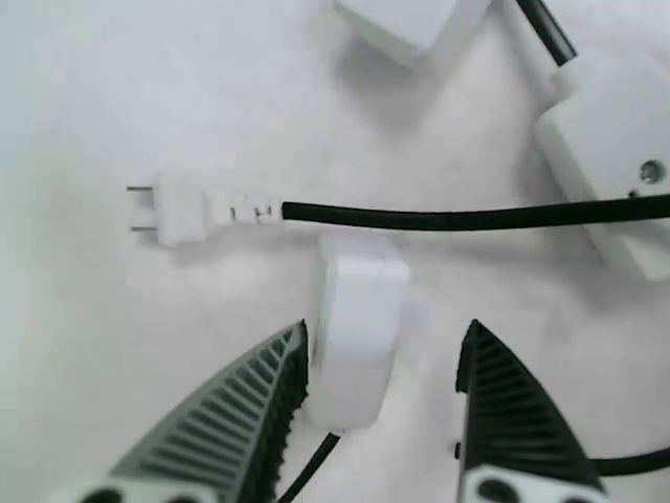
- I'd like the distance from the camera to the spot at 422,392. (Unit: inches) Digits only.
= 5.2
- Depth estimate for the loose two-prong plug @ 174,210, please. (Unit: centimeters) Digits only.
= 12.5
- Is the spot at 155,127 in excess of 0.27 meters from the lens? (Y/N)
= N
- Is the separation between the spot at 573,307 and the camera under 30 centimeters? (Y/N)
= Y
